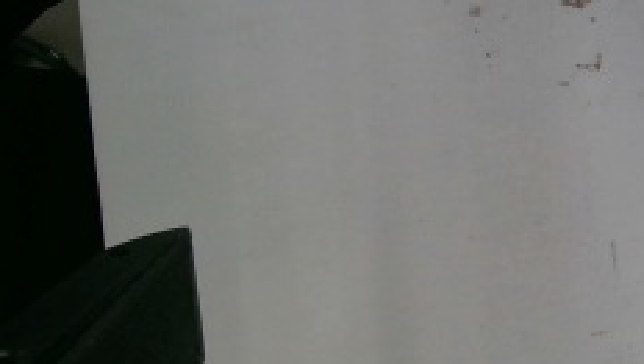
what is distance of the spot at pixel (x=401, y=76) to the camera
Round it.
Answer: 30 centimeters
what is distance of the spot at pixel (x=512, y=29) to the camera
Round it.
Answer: 30 centimeters
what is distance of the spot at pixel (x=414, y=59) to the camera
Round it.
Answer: 30 centimeters
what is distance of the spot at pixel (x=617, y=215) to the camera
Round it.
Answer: 29 centimeters
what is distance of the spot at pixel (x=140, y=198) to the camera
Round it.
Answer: 29 centimeters
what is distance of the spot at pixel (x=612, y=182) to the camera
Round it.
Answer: 29 centimeters
